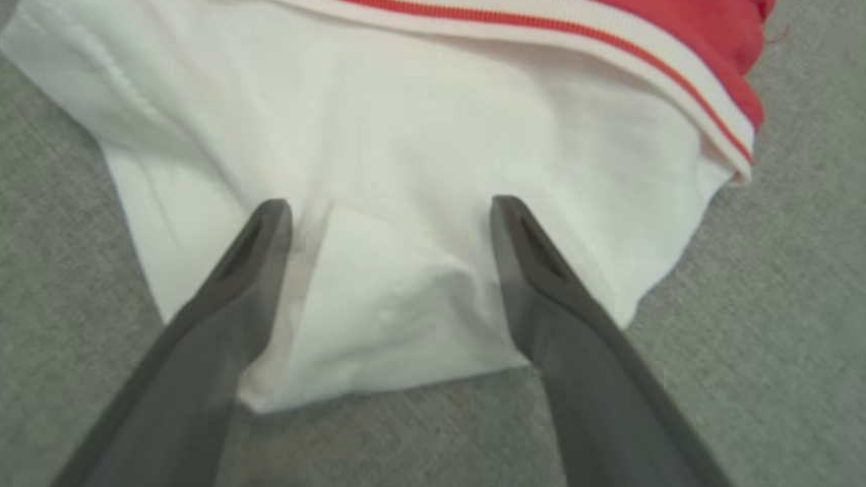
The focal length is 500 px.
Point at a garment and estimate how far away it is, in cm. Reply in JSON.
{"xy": [399, 14], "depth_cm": 12.5}
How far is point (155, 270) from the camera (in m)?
0.10
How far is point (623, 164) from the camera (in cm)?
11.5
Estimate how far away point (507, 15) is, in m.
0.12
